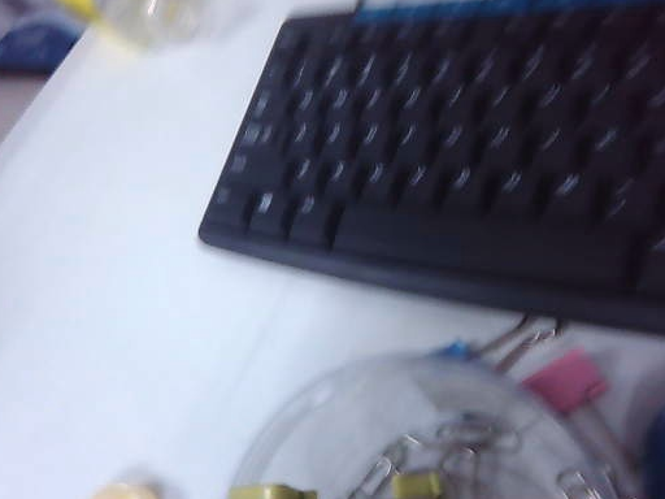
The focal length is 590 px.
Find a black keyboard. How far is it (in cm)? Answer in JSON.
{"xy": [517, 150], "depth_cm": 22.7}
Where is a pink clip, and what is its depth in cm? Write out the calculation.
Position in the image: (569, 381)
Opposite edges: (543, 400), (595, 366)
Apparent size = √((595 − 543)² + (400 − 366)²) = 62 px
Physical size ≈ 2.0 cm
Depth = focal length × physical size ÷ apparent size = 590 × 2.0 ÷ 62 = 19.0 cm
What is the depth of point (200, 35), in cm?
42.7
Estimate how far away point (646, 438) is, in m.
0.182
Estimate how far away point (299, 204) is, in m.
0.267
